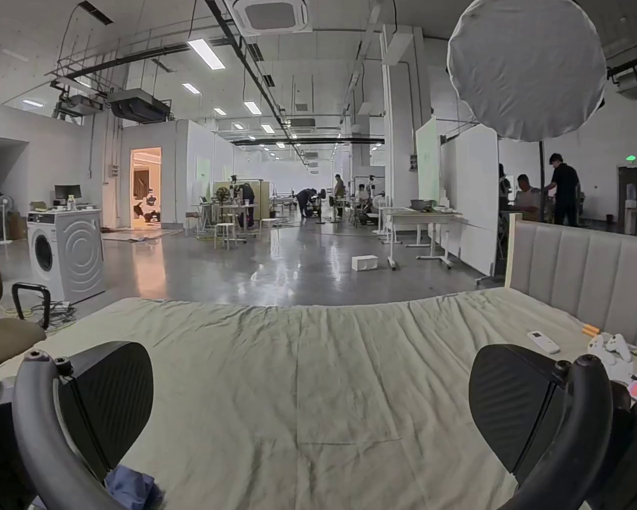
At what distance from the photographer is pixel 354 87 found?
713.4 cm

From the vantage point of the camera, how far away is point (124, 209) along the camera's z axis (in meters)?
6.575

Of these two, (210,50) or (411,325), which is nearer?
(411,325)

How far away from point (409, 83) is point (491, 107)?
5625mm

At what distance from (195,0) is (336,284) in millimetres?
5600

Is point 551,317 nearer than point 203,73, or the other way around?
point 551,317

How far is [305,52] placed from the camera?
6382 mm

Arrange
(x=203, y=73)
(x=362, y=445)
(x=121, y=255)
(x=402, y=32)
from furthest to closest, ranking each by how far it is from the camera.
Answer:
1. (x=203, y=73)
2. (x=121, y=255)
3. (x=402, y=32)
4. (x=362, y=445)

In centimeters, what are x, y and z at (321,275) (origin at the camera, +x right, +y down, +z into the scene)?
(4.1, 25.7, 354.1)

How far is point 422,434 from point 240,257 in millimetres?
4191

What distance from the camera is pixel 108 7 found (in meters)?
3.296

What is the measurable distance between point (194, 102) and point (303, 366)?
8531mm

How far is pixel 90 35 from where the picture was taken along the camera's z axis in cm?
399.8

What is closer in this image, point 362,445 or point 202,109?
point 362,445

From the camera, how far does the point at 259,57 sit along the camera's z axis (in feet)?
21.588

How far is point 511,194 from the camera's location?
183.72 inches

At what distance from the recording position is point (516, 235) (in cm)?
121.7

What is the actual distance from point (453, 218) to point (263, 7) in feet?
11.964

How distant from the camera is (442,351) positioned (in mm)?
835

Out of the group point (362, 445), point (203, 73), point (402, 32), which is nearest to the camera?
point (362, 445)

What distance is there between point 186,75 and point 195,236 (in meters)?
4.676

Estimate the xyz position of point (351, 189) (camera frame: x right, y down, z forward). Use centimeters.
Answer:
(94.4, -184.1, 781.8)

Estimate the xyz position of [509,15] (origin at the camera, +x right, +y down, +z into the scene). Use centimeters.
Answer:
(86.1, -98.8, 73.3)
